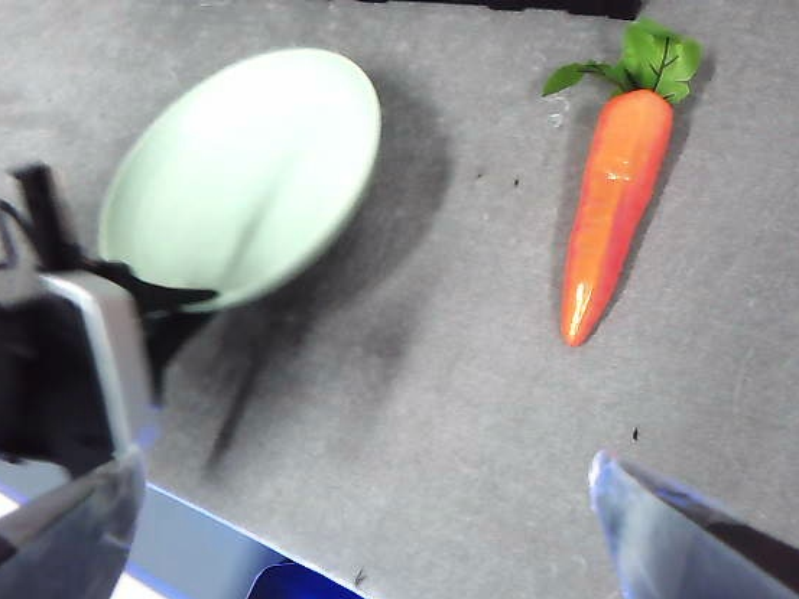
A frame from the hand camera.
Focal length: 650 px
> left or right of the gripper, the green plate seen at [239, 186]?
It's left for the green plate.
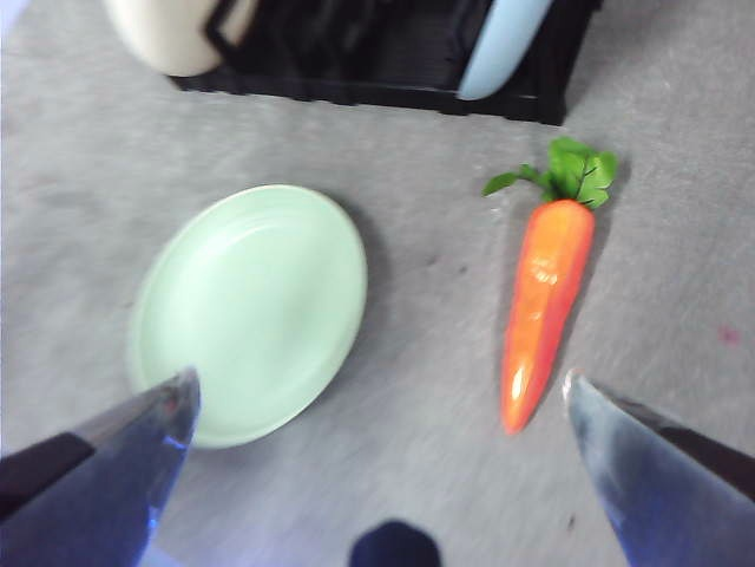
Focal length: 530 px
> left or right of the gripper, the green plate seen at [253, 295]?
It's left for the green plate.
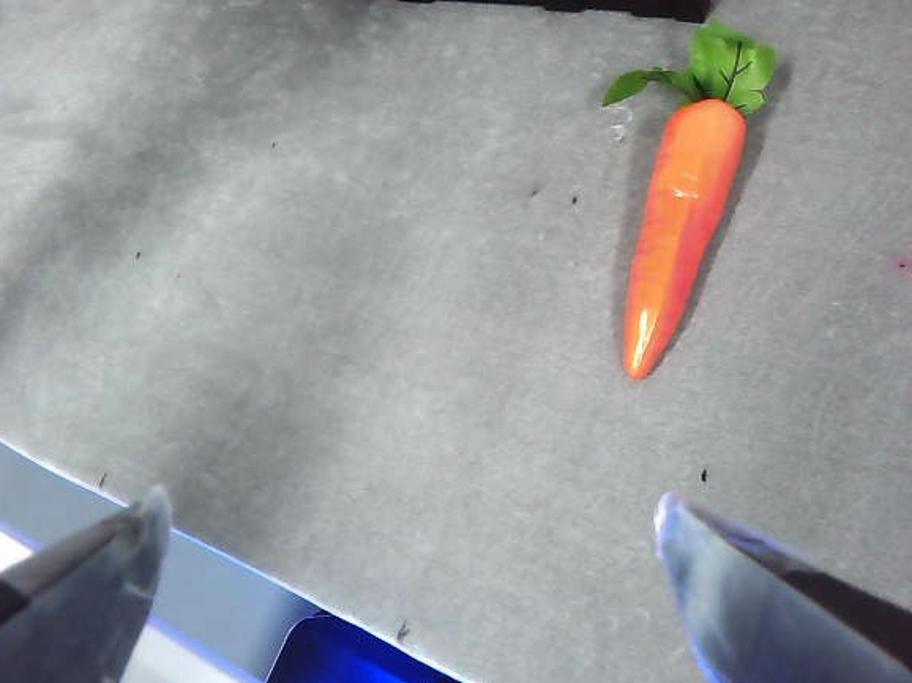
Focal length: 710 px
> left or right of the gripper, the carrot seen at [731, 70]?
It's right for the carrot seen at [731, 70].
